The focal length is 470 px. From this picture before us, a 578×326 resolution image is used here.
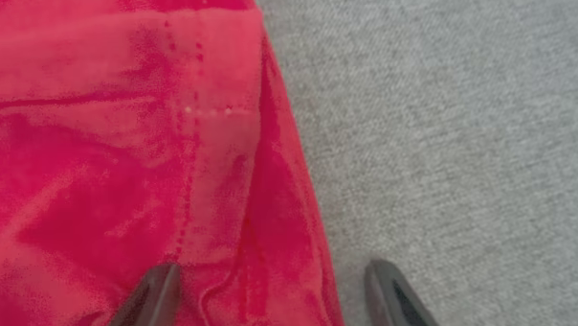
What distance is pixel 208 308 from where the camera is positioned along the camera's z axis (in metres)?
0.097

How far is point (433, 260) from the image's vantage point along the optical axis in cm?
10.1

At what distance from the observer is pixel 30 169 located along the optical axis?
0.347 feet

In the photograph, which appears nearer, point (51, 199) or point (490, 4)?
point (51, 199)

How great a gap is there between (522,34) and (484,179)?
38mm

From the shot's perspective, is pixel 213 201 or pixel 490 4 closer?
pixel 213 201

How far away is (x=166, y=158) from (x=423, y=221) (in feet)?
0.189

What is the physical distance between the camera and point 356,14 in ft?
0.399

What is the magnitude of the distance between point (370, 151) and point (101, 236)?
0.207 feet

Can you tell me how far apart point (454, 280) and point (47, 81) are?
98mm

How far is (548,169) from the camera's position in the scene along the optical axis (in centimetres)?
10.8

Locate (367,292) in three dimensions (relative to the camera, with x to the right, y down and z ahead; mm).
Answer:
(18, 28, 101)

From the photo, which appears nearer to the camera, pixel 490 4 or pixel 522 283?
pixel 522 283

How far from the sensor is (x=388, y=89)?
0.115m

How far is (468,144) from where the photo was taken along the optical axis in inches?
4.33

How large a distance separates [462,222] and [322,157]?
0.035 metres

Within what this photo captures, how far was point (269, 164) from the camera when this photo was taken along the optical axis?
0.103 metres

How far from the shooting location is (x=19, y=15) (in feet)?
0.400

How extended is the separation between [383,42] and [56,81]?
2.91 inches

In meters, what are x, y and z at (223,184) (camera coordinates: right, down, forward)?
(-0.014, 0.005, 0.099)

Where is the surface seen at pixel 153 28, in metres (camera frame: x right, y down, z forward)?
(-0.028, -0.027, 0.104)
